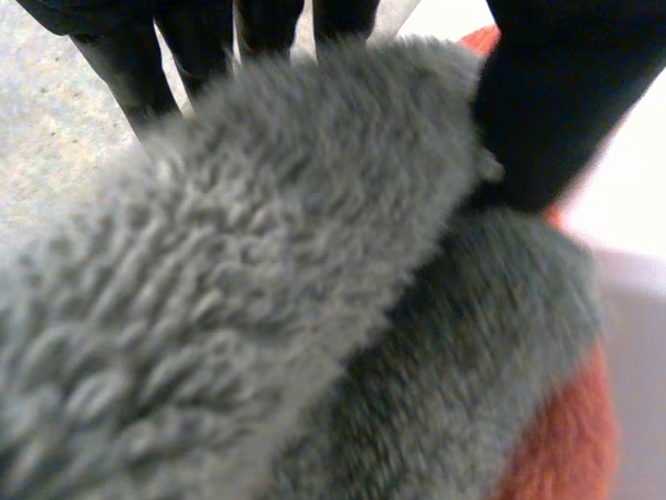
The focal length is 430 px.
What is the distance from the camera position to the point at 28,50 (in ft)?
1.362

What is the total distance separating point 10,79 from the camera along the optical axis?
412 mm

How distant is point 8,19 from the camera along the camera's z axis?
40.6cm

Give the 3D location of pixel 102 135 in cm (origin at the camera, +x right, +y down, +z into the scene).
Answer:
(-24.3, -12.0, 44.8)

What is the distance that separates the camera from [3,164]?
0.418 m

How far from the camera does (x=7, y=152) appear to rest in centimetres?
41.8

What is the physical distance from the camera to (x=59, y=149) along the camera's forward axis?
1.426 feet

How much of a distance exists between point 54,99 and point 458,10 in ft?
1.320

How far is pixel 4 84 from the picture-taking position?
1.349 ft

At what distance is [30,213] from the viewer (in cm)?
43.2

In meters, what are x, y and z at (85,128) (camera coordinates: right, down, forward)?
(-0.257, -0.127, 0.441)

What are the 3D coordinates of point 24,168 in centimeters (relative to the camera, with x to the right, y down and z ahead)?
(-31.0, -8.2, 42.5)

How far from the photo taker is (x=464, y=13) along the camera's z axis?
362 mm
